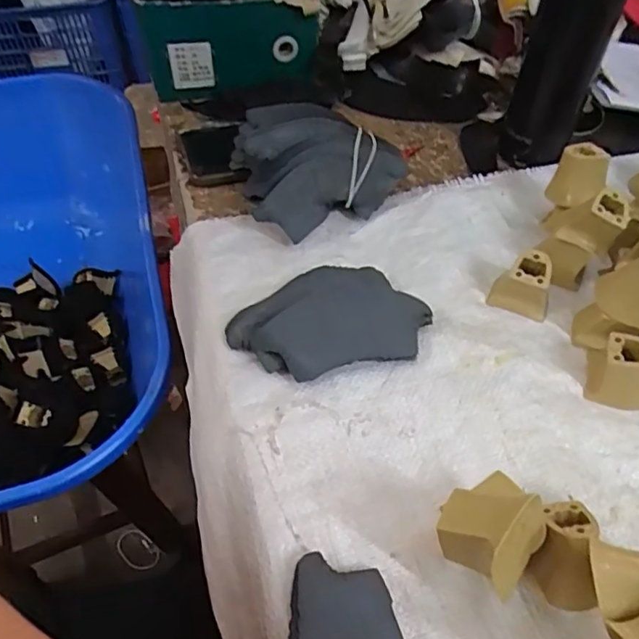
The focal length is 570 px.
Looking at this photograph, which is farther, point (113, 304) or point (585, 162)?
point (113, 304)

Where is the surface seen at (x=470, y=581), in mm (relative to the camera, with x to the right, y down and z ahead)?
(82, 142, 301)

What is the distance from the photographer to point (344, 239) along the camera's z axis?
477mm

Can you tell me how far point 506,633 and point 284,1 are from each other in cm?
56.9

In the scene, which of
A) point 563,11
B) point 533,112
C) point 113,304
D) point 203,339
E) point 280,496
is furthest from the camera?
point 113,304

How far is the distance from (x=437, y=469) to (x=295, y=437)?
0.091m

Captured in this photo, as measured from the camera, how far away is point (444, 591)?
11.75 inches

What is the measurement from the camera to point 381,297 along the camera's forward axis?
1.332ft

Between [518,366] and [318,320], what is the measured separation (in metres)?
0.145

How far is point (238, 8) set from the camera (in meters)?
0.555

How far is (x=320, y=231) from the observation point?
0.478m

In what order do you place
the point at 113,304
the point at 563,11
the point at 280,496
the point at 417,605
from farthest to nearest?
the point at 113,304 → the point at 563,11 → the point at 280,496 → the point at 417,605

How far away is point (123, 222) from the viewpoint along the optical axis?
81.3 cm

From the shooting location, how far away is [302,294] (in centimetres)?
40.4

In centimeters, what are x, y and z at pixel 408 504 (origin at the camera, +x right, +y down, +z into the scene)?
(5.3, 10.9, 32.9)

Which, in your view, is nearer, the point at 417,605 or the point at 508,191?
the point at 417,605

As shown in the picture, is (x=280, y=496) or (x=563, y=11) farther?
(x=563, y=11)

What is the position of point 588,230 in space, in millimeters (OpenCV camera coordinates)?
(202, -67, 422)

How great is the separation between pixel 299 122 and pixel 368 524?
1.035ft

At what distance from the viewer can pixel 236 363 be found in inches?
15.46

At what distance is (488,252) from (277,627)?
12.89 inches

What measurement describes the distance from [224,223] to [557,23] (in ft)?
1.074

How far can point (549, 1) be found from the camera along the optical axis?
1.555ft
